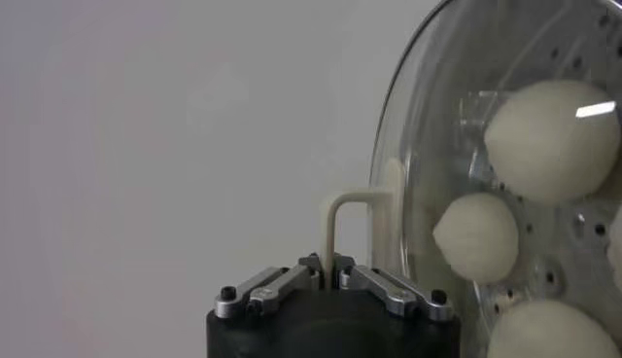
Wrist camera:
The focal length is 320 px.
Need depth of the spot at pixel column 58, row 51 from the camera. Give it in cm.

48.6 centimetres.

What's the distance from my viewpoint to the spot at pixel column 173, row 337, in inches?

19.5 inches.

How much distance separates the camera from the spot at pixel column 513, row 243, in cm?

25.1 centimetres.

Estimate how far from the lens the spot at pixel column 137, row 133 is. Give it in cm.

49.9 centimetres.

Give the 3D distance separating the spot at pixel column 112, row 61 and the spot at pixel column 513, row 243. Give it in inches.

22.7 inches.

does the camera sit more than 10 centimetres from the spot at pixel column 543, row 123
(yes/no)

Yes.

